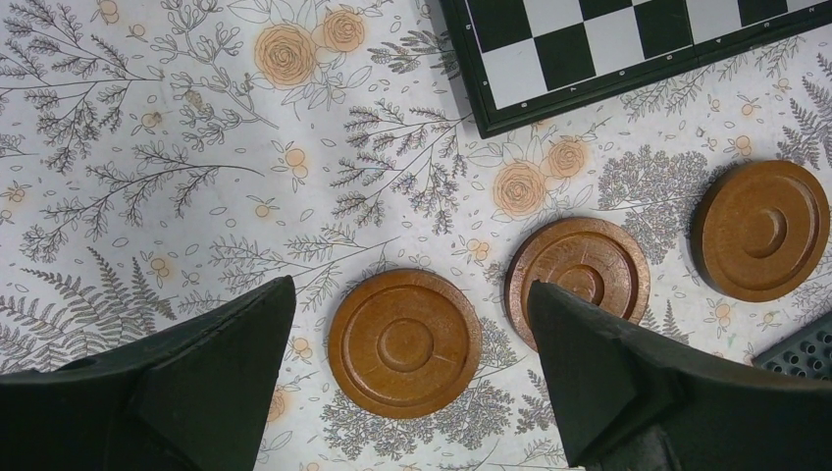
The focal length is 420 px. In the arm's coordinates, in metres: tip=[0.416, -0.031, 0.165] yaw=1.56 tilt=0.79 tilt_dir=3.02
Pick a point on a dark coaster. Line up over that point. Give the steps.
Dark coaster: at (760, 221)
Where the gripper would land: (390, 247)
Offset right in the image ≈ 0.284 m
Offset up in the image ≈ 0.020 m
Image right, in the arm's axes = (cos(yaw), sin(yaw)) = (cos(1.56), sin(1.56)) = (0.011, 1.000)
Image up, in the arm's axes = (-sin(yaw), cos(yaw)) = (-1.000, 0.011)
Move = offset right × image right + offset up × image up = 0.284 × (0.011, 1.000) + 0.020 × (-1.000, 0.011) = (-0.017, 0.284) m
New position = tip + move = (0.416, -0.031) + (-0.017, 0.284) = (0.399, 0.253) m
Distance to move = √((-0.017)² + 0.284²) = 0.285 m
Already lined up (within 0.02 m)? 0.285 ≥ 0.02, so no
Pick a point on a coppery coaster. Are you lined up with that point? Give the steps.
Coppery coaster: at (405, 334)
Where the gripper would land: (390, 247)
Offset right in the image ≈ 0.011 m
Offset up in the image ≈ -0.062 m
Image right, in the arm's axes = (cos(yaw), sin(yaw)) = (cos(1.56), sin(1.56)) = (0.011, 1.000)
Image up, in the arm's axes = (-sin(yaw), cos(yaw)) = (-1.000, 0.011)
Move = offset right × image right + offset up × image up = 0.011 × (0.011, 1.000) + (-0.062) × (-1.000, 0.011) = (0.062, 0.010) m
New position = tip + move = (0.416, -0.031) + (0.062, 0.010) = (0.478, -0.021) m
Distance to move = √(0.062² + 0.010²) = 0.063 m
Lined up (within 0.02 m)? 0.063 ≥ 0.02, so no
